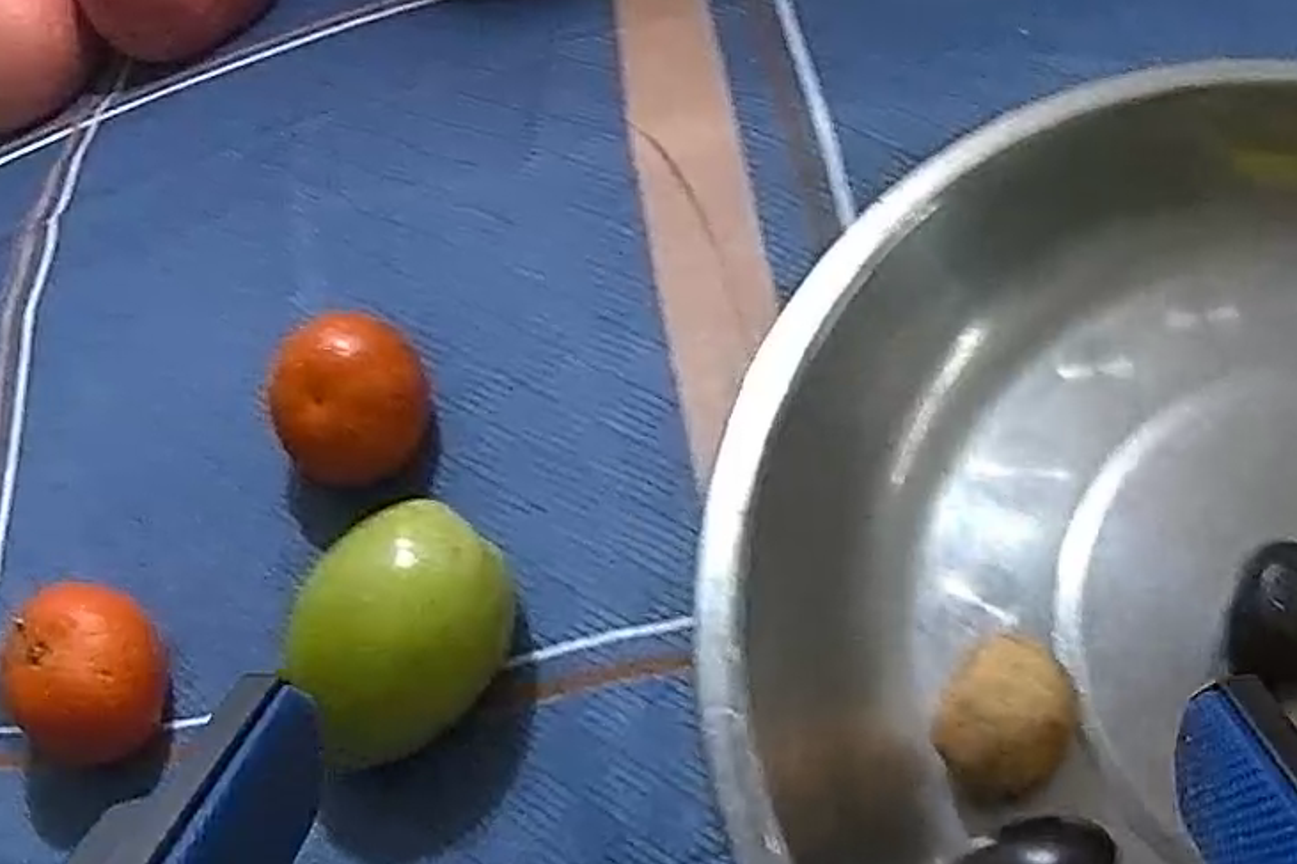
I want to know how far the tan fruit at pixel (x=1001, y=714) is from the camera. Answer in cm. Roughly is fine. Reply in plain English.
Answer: Looks like 16 centimetres.
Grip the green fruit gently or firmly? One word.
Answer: Gently
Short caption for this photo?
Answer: Colorful fruit beside a metal bowl
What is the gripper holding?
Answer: The gripper is open and isn't holding anything between its jaws.
